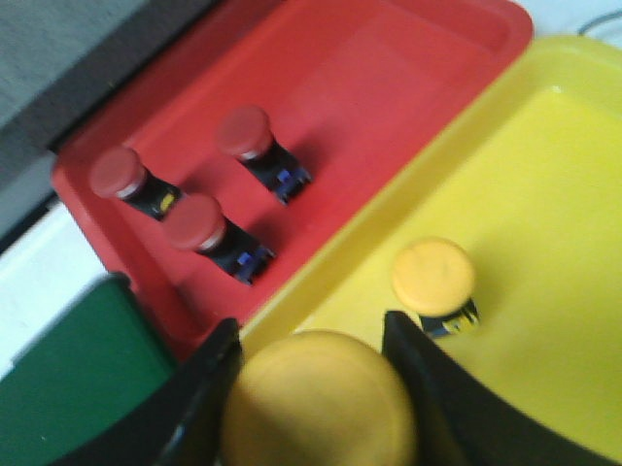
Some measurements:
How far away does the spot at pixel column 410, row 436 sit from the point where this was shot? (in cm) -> 8.5 cm
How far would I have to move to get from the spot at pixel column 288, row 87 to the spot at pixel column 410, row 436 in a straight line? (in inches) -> 13.5 in
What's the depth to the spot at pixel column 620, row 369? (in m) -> 0.239 m
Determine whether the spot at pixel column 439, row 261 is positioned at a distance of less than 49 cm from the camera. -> yes
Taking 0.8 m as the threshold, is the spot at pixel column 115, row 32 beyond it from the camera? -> no
